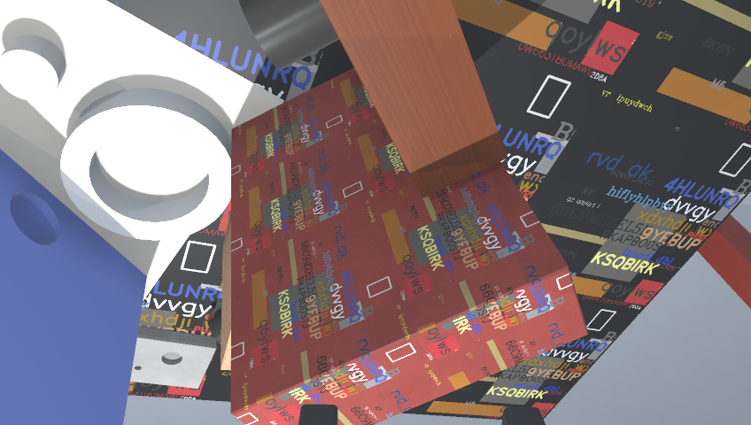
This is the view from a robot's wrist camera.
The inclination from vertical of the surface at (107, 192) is 0 degrees.
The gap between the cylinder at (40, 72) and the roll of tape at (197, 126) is 2 centimetres.
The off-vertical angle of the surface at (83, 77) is 90 degrees.
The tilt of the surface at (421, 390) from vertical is 90 degrees.
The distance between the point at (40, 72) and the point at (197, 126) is 9 centimetres.
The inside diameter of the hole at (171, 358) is 2 centimetres.
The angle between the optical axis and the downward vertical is 40 degrees.
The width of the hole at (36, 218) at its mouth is 4 centimetres.
